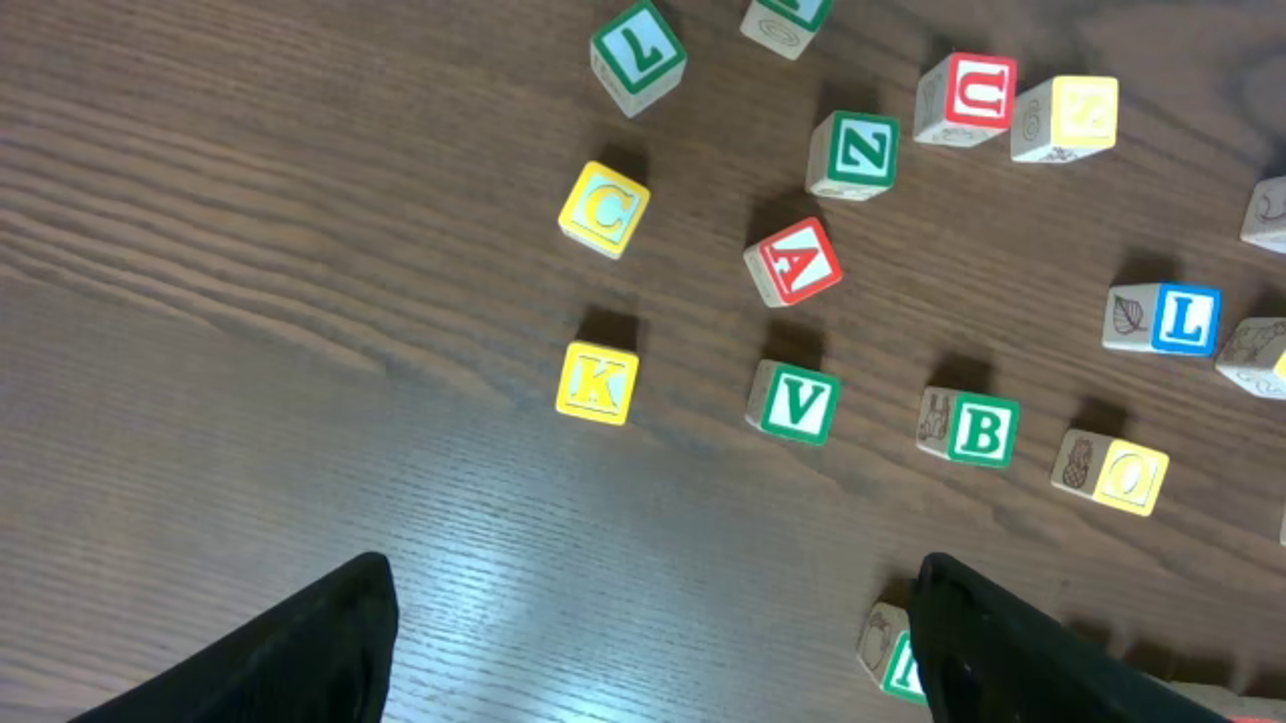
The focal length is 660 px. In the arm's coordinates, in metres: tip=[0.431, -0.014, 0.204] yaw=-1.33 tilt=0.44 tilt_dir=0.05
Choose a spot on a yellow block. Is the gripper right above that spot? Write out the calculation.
Yellow block: at (599, 370)
Going straight down, the gripper lands at: (607, 430)
Gap right in the image ≈ -0.003 m
Gap up in the image ≈ 0.025 m
Image right, in the arm's axes = (cos(yaw), sin(yaw)) = (cos(-1.33), sin(-1.33)) = (0.238, -0.971)
Image up, in the arm's axes = (-sin(yaw), cos(yaw)) = (0.971, 0.238)
Move = gap right × image right + gap up × image up = -0.003 × (0.238, -0.971) + 0.025 × (0.971, 0.238) = (0.024, 0.009) m
Goal = tip + move = (0.431, -0.014) + (0.024, 0.009) = (0.455, -0.005) m
Distance to move = √(0.024² + 0.009²) = 0.026 m
Lined up (within 0.02 m)? 0.026 ≥ 0.02, so no
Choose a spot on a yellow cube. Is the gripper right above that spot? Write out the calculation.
Yellow cube: at (599, 217)
Going straight down, the gripper lands at: (607, 430)
Gap right in the image ≈ -0.003 m
Gap up in the image ≈ 0.088 m
Image right, in the arm's axes = (cos(yaw), sin(yaw)) = (cos(-1.33), sin(-1.33)) = (0.238, -0.971)
Image up, in the arm's axes = (-sin(yaw), cos(yaw)) = (0.971, 0.238)
Move = gap right × image right + gap up × image up = -0.003 × (0.238, -0.971) + 0.088 × (0.971, 0.238) = (0.085, 0.024) m
Goal = tip + move = (0.431, -0.014) + (0.085, 0.024) = (0.516, 0.010) m
Distance to move = √(0.085² + 0.024²) = 0.088 m
Lined up (within 0.02 m)? 0.088 ≥ 0.02, so no
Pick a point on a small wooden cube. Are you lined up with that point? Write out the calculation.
Small wooden cube: at (854, 137)
Going straight down, the gripper lands at: (607, 430)
Gap right in the image ≈ 0.104 m
Gap up in the image ≈ 0.124 m
Image right, in the arm's axes = (cos(yaw), sin(yaw)) = (cos(-1.33), sin(-1.33)) = (0.238, -0.971)
Image up, in the arm's axes = (-sin(yaw), cos(yaw)) = (0.971, 0.238)
Move = gap right × image right + gap up × image up = 0.104 × (0.238, -0.971) + 0.124 × (0.971, 0.238) = (0.145, -0.071) m
Goal = tip + move = (0.431, -0.014) + (0.145, -0.071) = (0.576, -0.085) m
Distance to move = √(0.145² + (-0.071)²) = 0.161 m
Lined up (within 0.02 m)? 0.161 ≥ 0.02, so no
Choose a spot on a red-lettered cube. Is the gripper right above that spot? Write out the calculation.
Red-lettered cube: at (792, 262)
Going straight down, the gripper lands at: (607, 430)
Gap right in the image ≈ 0.077 m
Gap up in the image ≈ 0.072 m
Image right, in the arm's axes = (cos(yaw), sin(yaw)) = (cos(-1.33), sin(-1.33)) = (0.238, -0.971)
Image up, in the arm's axes = (-sin(yaw), cos(yaw)) = (0.971, 0.238)
Move = gap right × image right + gap up × image up = 0.077 × (0.238, -0.971) + 0.072 × (0.971, 0.238) = (0.088, -0.058) m
Goal = tip + move = (0.431, -0.014) + (0.088, -0.058) = (0.519, -0.072) m
Distance to move = √(0.088² + (-0.058)²) = 0.105 m
Lined up (within 0.02 m)? 0.105 ≥ 0.02, so no
